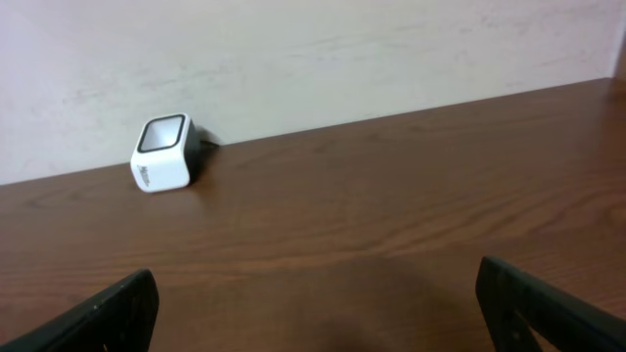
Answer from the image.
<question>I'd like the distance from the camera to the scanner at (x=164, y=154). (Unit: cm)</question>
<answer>47.8 cm</answer>
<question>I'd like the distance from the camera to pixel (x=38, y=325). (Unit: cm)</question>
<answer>31.4 cm</answer>
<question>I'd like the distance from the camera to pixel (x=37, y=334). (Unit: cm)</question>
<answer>6.1 cm</answer>
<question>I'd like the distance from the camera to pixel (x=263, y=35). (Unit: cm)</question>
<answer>51.8 cm</answer>
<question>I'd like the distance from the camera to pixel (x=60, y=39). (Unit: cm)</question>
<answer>51.7 cm</answer>
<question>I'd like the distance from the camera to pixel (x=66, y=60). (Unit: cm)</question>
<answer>53.4 cm</answer>
